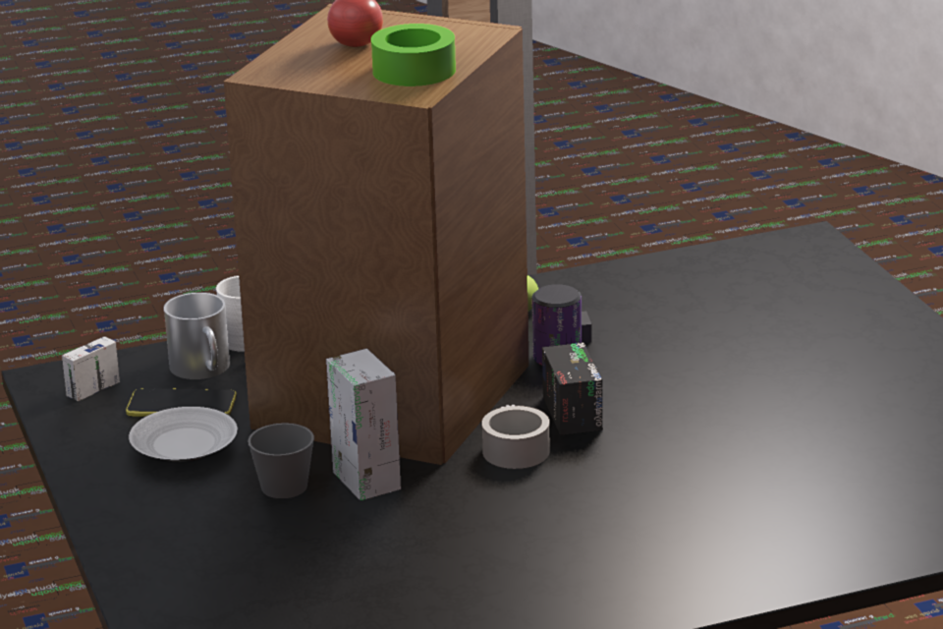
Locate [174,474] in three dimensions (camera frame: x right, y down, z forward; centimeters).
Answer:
(-41.9, 22.5, 356.2)

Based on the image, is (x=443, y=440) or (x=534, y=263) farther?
(x=534, y=263)

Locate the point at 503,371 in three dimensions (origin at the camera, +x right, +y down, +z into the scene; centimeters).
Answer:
(4.7, 8.5, 372.9)

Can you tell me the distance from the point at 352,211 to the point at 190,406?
1.537ft

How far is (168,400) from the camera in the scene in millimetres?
3742

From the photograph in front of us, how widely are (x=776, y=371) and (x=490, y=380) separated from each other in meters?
0.442

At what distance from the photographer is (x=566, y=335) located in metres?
3.787

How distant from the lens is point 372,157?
11.123ft

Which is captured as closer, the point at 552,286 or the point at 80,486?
the point at 80,486

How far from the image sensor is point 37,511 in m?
4.841

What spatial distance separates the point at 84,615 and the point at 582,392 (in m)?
1.311

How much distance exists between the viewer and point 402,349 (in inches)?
138.01

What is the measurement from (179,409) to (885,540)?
41.17 inches

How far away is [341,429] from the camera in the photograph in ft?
11.433

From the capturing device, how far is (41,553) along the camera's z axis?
4702 mm

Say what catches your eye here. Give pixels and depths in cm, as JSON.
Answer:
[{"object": "mug", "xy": [196, 335], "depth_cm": 378.5}]

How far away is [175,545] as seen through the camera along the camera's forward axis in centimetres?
339.0
